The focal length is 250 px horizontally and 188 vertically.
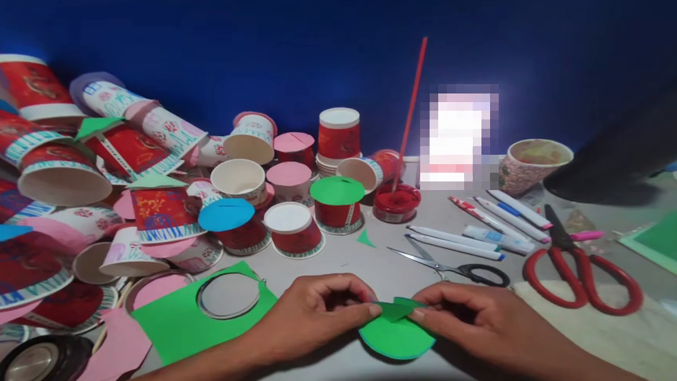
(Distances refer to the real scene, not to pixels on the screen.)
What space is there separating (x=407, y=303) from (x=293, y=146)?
309mm

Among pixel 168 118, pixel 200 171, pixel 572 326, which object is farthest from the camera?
pixel 200 171

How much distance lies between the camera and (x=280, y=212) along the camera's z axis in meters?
0.284

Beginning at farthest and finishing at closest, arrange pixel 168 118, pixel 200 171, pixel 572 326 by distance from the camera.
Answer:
pixel 200 171
pixel 168 118
pixel 572 326

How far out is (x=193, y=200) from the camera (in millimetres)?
326

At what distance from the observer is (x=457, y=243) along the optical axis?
1.055ft

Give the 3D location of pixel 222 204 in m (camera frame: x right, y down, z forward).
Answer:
(-0.133, 0.022, 0.281)

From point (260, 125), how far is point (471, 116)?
1.006 feet

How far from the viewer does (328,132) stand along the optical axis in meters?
0.366

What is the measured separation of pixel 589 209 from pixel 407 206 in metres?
0.259

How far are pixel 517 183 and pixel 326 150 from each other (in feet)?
0.904

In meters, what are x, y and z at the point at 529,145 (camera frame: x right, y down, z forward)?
(0.258, -0.076, 0.381)

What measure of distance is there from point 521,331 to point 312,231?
21.6 cm

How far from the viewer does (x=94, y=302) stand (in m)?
0.249

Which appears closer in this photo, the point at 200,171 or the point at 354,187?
the point at 354,187

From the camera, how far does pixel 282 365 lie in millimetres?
207

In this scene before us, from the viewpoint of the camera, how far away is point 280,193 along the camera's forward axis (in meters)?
0.370

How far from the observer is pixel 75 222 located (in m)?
0.260

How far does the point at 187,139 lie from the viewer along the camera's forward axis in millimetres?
338

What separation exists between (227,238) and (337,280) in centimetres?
15.9

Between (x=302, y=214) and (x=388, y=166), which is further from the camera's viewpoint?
(x=388, y=166)

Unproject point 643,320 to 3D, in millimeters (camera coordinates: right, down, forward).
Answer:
(310, 175, 243)
